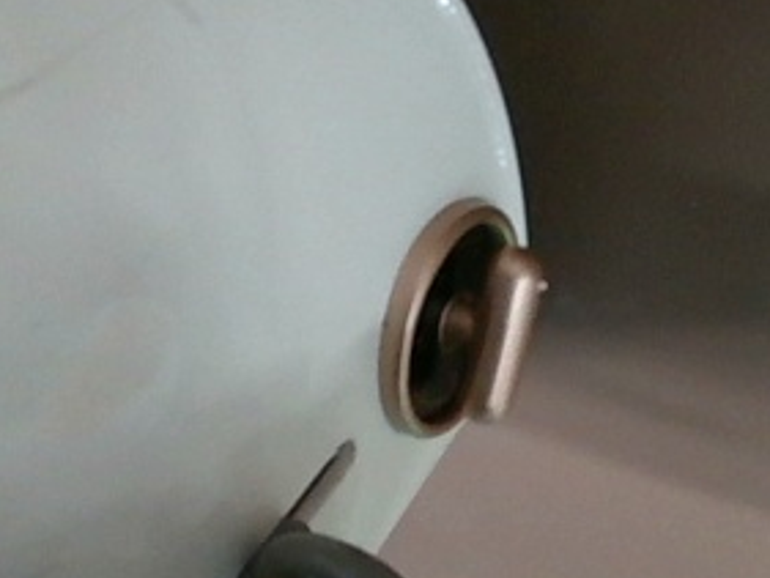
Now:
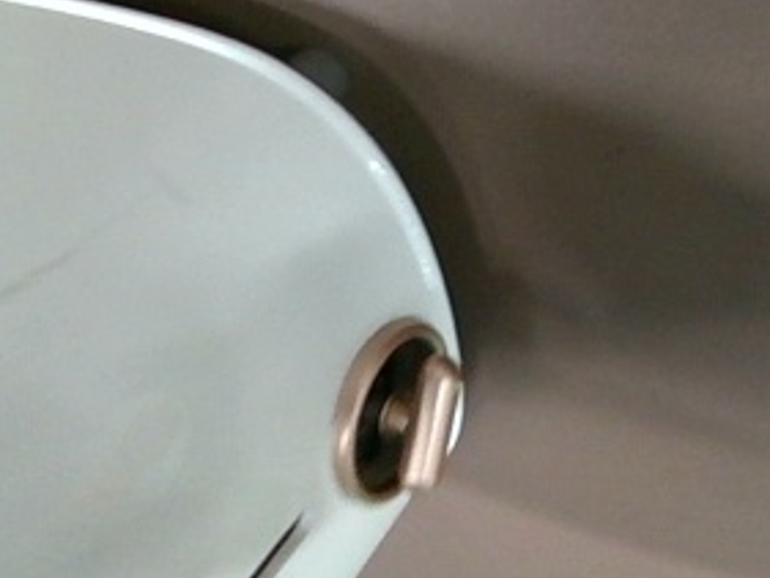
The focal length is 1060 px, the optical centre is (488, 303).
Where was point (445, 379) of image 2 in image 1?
[522, 280]
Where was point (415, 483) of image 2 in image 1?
[485, 410]
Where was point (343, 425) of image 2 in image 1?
[395, 332]
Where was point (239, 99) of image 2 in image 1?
out of view
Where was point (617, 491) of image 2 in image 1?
[697, 427]
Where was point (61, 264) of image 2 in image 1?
[25, 89]
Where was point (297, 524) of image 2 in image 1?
[335, 456]
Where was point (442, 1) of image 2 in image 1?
out of view
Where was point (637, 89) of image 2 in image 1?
out of view
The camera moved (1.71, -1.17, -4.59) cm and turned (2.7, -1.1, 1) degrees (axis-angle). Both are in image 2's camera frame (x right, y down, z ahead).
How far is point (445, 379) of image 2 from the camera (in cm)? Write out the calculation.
In image 1: (522, 280)
Lens distortion: small
Corrected for the turn = (522, 280) rotated by (-2.7, 1.1, -1) degrees = (542, 329)
Disparity in x = 542 - 445 = 97 px
Pixels from centre = 542 - 488 = 54 px
Depth = (focal length * move right - pixels from centre * move ahead) / disparity = (1060 * 1.71 - 54 * (-4.59)) / 97 = (1812.6 - (-247.86)) / 97 = 2060.46 / 97 = 21.2 cm
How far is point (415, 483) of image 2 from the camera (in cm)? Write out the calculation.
In image 1: (485, 410)
Lens distortion: small
Corrected for the turn = (485, 410) rotated by (-2.7, 1.1, -1) degrees = (508, 461)
Disparity in x = 508 - 415 = 93 px
Pixels from centre = 508 - 488 = 20 px
Depth = (focal length * move right - pixels from centre * move ahead) / disparity = (1060 * 1.71 - 20 * (-4.59)) / 93 = (1812.6 - (-91.8)) / 93 = 1904.4 / 93 = 20.5 cm
